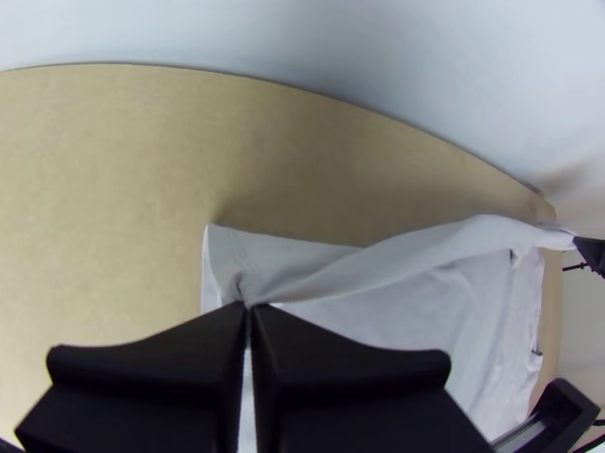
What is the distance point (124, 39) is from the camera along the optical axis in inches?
6.98

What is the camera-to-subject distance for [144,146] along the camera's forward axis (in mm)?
189

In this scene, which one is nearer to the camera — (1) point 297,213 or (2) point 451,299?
(1) point 297,213

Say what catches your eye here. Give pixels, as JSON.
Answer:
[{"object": "shirt", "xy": [402, 261]}]

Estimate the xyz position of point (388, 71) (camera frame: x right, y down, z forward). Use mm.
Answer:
(99, -164, 271)

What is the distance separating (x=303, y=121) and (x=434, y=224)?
18.0 centimetres

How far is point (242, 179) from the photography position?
21.7 centimetres

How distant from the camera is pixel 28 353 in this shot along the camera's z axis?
11.8 centimetres

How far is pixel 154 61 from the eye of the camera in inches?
8.36

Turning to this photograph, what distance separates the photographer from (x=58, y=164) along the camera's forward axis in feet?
0.510

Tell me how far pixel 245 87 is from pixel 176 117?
7.1cm

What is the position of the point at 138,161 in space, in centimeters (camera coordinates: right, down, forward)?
(-11.8, -4.9, 18.4)

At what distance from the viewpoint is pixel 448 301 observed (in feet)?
0.924

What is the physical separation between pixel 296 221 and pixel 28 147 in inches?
9.06

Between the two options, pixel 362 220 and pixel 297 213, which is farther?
pixel 362 220

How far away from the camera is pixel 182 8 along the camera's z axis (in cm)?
16.6

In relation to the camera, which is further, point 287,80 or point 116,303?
point 287,80

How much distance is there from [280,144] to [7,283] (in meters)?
0.247
